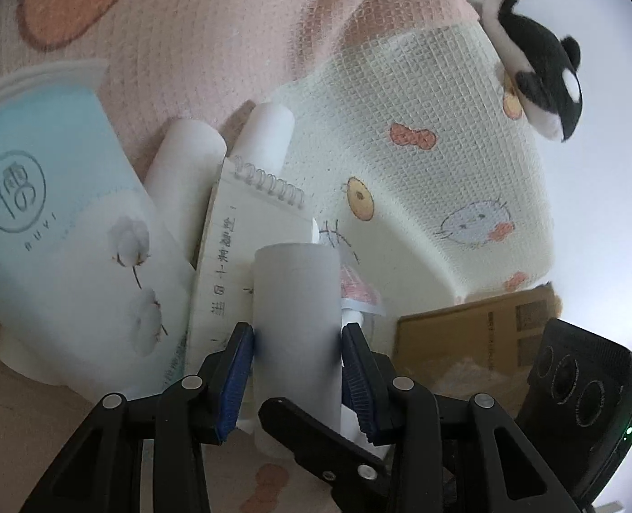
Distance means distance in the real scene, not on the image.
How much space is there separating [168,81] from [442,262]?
0.50m

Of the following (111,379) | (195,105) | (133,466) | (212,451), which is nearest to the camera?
(133,466)

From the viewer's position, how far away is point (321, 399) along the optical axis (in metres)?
0.11

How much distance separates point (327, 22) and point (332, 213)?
0.21m

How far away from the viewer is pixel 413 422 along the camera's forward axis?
6.1cm

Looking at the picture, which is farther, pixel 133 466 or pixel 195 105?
pixel 195 105

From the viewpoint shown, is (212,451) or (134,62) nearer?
(134,62)

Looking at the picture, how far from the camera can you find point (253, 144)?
0.20 meters

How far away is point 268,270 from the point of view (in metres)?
0.11

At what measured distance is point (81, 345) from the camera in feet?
0.21

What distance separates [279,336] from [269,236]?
74mm

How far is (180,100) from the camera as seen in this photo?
6.39 inches

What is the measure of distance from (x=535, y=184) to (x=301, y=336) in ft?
1.34

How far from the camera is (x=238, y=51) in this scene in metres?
0.18

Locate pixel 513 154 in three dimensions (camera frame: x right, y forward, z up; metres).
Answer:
(0.262, 0.280, 0.134)

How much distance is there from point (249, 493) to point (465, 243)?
0.48 meters

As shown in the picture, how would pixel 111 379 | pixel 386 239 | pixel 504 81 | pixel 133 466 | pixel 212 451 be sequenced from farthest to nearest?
pixel 386 239 → pixel 504 81 → pixel 212 451 → pixel 111 379 → pixel 133 466

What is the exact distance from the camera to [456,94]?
24.6 cm

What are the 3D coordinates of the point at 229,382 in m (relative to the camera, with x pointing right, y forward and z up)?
(-0.027, 0.079, -0.040)

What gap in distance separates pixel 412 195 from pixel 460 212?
0.282 feet

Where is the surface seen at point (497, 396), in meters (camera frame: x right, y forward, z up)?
(0.168, 0.191, -0.126)

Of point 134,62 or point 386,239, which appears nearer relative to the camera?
point 134,62

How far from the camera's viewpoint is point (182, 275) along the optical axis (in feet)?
0.40
